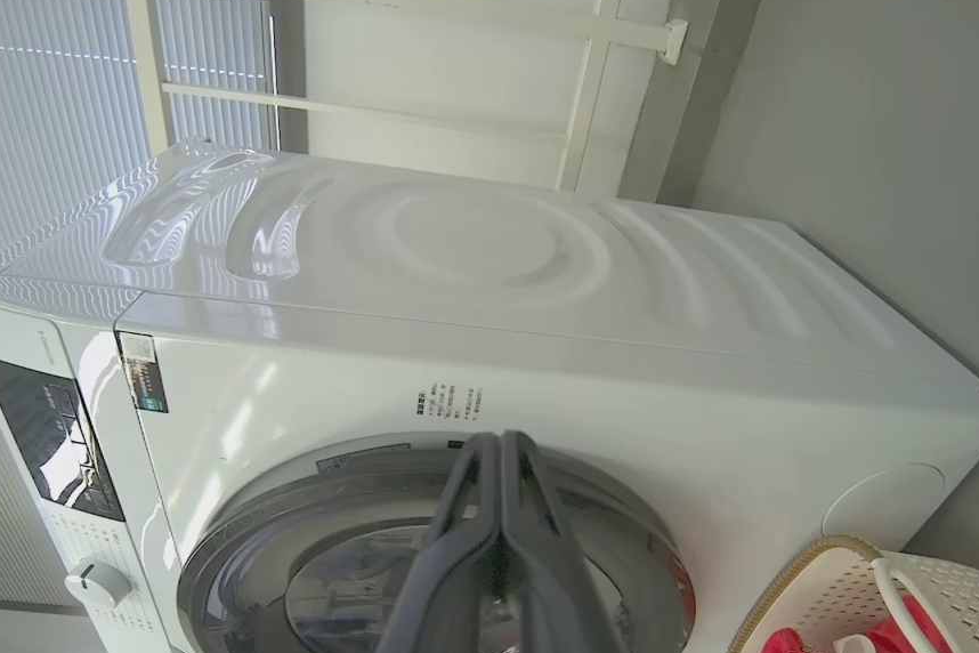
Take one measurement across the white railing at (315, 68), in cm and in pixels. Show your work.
Physical size: about 92.3 cm
Edge pixels: (137, 68), (604, 68)
Size in the image = 604 - 137 = 467 px
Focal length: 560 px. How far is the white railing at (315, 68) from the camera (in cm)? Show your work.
Depth = focal length * physical size / size in the image = 560 * 92.3 / 467 = 110.7 cm
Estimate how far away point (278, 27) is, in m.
1.177
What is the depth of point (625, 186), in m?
1.319
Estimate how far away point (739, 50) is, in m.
0.992
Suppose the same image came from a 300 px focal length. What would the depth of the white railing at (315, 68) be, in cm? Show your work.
Depth = focal length * physical size / size in the image = 300 * 92.3 / 467 = 59.3 cm
